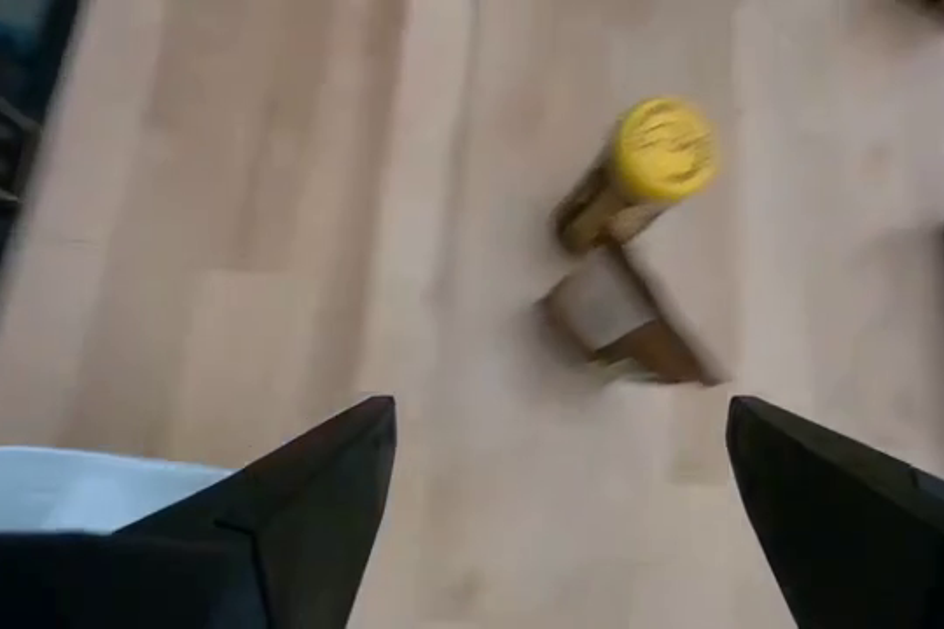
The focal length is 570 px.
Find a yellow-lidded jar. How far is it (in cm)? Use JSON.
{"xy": [656, 165], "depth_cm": 25.2}
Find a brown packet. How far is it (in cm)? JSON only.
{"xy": [602, 306], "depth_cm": 26.3}
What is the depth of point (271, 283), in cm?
31.5
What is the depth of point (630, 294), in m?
0.24
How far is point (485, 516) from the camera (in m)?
0.31
